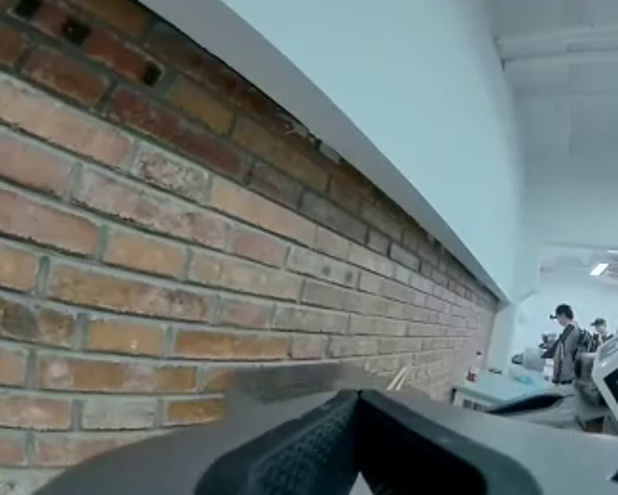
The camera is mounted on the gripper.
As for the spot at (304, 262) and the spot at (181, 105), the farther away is the spot at (304, 262).
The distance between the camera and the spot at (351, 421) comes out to 3.8 inches.
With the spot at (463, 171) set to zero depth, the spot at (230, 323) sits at -15.4 inches.
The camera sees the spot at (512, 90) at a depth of 69.2 inches.
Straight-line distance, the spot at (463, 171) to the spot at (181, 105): 33.8 inches.
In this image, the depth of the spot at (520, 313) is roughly 96.8 inches.
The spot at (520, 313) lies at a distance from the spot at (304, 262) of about 116.7 inches.
